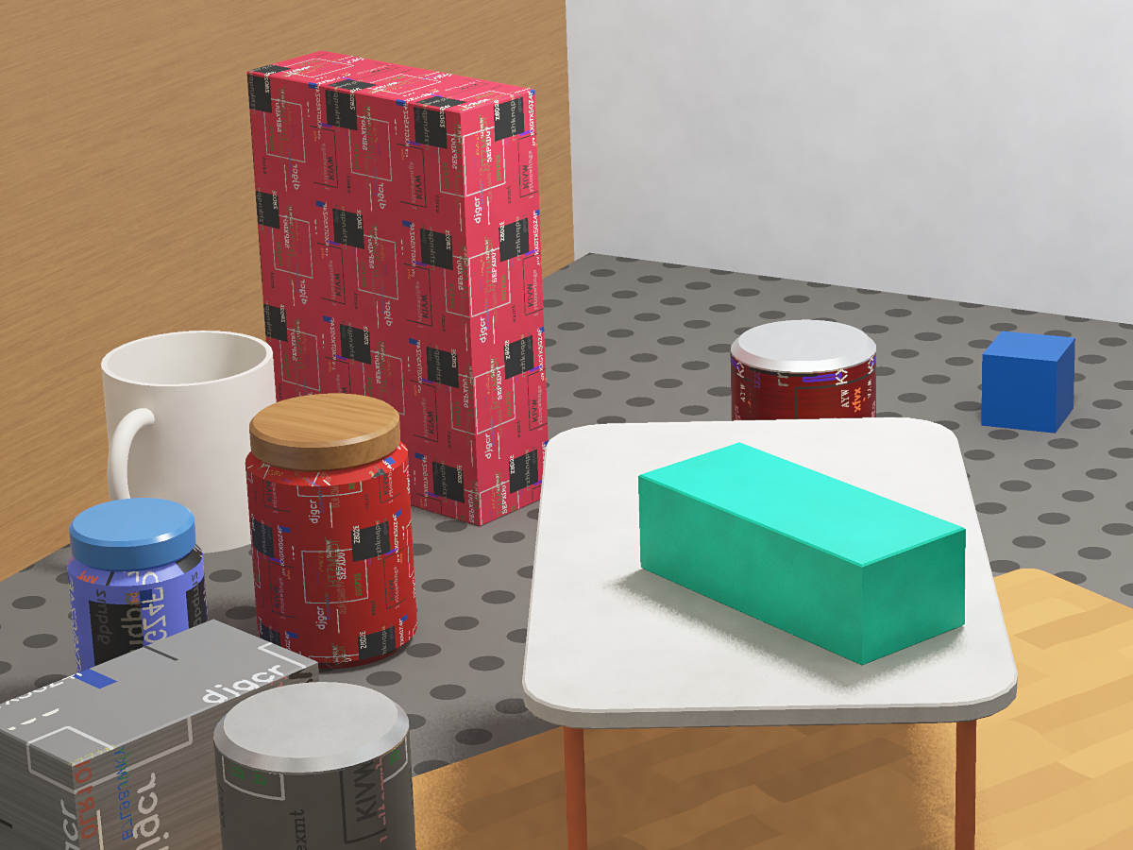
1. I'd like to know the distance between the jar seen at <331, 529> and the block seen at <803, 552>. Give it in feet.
About 1.2 ft, straight-line.
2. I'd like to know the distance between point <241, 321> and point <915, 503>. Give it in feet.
About 10.0 ft, straight-line.
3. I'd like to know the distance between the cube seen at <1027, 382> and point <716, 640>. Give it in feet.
About 2.0 ft, straight-line.
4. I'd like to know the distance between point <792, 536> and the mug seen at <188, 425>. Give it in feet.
About 1.7 ft, straight-line.
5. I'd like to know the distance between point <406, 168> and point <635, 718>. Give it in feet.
About 1.8 ft, straight-line.
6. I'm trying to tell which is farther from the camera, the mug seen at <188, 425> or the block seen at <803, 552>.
The mug is the more distant one.
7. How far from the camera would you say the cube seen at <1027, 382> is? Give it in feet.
Close to 5.7 ft.
